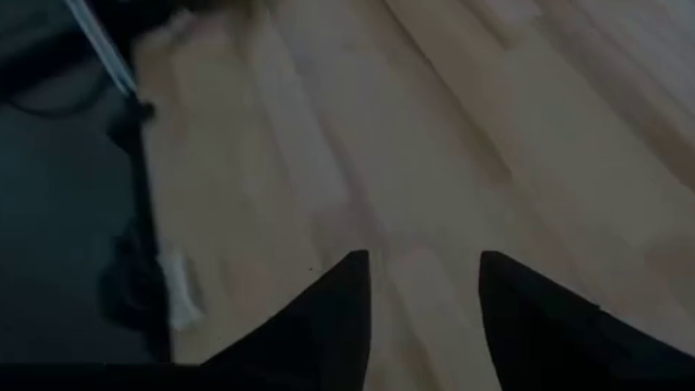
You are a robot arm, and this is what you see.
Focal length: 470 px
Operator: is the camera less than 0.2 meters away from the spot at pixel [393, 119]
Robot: No.
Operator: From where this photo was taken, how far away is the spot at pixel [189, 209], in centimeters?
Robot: 49.4 centimeters.
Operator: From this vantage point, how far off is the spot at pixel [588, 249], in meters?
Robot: 0.351 meters.
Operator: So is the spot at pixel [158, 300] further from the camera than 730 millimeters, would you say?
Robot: No.
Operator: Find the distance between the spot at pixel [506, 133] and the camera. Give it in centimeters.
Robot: 42.4 centimeters.
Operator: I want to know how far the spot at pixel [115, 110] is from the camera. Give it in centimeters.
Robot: 61.3 centimeters.
